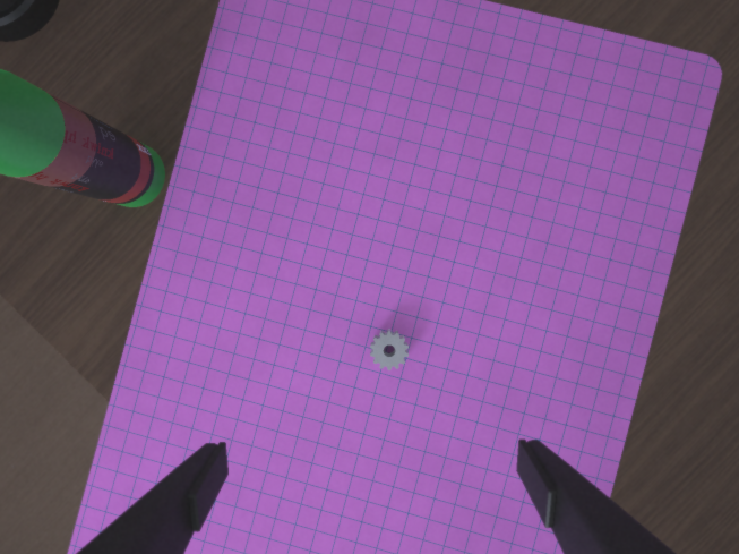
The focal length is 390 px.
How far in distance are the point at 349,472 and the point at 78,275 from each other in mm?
268

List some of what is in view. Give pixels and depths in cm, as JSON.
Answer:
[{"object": "gear", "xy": [386, 357], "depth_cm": 29.8}, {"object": "bottle", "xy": [54, 142], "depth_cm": 21.5}]

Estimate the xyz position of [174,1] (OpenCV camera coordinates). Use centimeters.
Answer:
(-15.7, -22.3, 31.7)

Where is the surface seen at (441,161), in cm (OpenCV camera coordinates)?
(5.7, -9.1, 30.8)

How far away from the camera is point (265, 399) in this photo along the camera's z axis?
0.32 metres

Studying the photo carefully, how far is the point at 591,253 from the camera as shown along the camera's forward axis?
0.30 metres

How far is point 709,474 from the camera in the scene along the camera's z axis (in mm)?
301

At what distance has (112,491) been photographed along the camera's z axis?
1.055 ft

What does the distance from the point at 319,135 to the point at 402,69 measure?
0.274 ft

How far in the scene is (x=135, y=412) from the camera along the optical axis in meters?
0.32

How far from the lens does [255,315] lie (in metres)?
0.32

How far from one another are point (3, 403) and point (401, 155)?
1.24 m

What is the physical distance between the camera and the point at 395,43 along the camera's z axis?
0.31 meters

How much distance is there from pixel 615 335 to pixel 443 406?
14.3 centimetres

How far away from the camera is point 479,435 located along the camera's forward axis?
1.012ft
